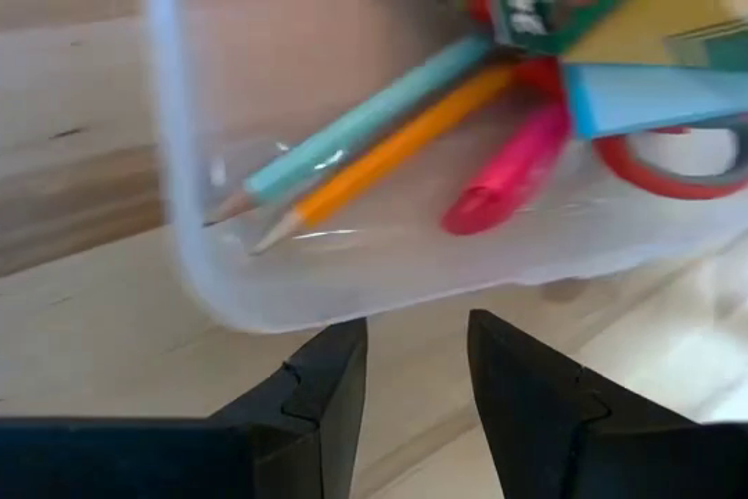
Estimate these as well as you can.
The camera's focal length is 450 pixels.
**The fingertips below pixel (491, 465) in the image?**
no

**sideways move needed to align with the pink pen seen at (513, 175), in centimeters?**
2.6 cm right

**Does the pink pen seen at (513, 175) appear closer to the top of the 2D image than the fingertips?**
yes

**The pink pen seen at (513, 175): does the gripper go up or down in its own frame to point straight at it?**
up

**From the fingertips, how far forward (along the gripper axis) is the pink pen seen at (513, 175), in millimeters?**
about 28 mm

